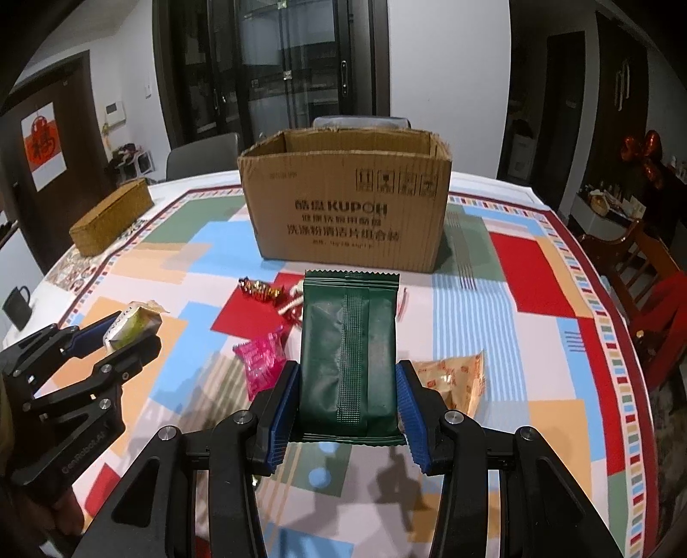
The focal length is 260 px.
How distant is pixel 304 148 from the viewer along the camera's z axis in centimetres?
35.7

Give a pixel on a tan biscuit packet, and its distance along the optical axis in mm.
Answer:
(454, 379), 177 mm

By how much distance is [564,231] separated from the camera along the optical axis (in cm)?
40.4

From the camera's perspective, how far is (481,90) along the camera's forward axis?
84.1cm

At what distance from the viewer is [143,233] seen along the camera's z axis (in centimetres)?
47.2

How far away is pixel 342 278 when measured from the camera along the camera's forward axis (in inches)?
5.40

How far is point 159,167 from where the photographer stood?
153.0 cm

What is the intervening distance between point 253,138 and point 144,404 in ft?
5.600

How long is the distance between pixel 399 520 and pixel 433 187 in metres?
0.287

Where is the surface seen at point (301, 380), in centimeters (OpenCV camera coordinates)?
(-1.9, 3.6, 10.6)

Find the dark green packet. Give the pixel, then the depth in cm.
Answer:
(349, 343), 11.8 cm

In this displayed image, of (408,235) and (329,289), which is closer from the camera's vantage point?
(329,289)

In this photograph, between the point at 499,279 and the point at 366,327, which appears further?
the point at 499,279

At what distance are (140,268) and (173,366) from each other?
10.18 inches

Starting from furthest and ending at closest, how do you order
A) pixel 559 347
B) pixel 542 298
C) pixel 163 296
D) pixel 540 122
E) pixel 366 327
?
pixel 540 122 → pixel 163 296 → pixel 542 298 → pixel 559 347 → pixel 366 327

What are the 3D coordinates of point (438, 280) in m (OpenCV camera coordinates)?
(0.111, -0.019, 0.311)

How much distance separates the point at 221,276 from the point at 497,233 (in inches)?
17.09

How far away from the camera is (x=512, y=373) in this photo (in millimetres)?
214

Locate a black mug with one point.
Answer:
[15, 307]

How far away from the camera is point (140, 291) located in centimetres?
32.4
